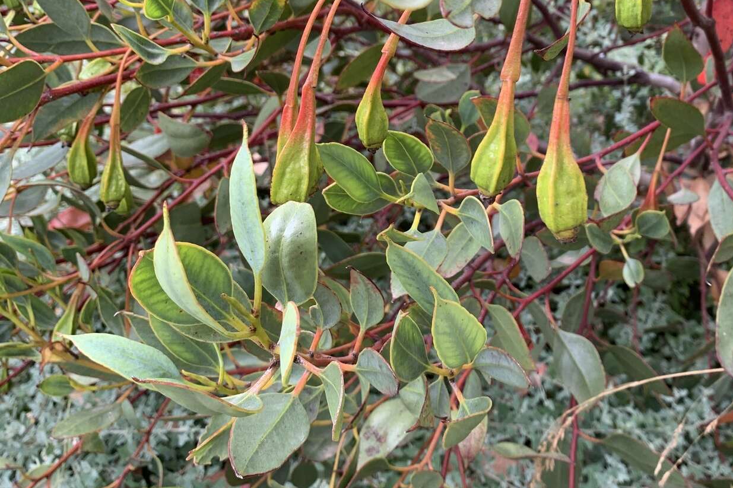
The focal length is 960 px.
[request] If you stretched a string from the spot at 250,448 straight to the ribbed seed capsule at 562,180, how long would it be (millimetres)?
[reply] 129mm
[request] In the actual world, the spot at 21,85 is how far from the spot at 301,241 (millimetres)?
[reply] 178mm
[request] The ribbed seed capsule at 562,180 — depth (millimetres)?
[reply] 294mm
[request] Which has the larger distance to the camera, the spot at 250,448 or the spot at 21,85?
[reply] the spot at 21,85
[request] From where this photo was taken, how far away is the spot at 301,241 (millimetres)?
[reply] 310mm
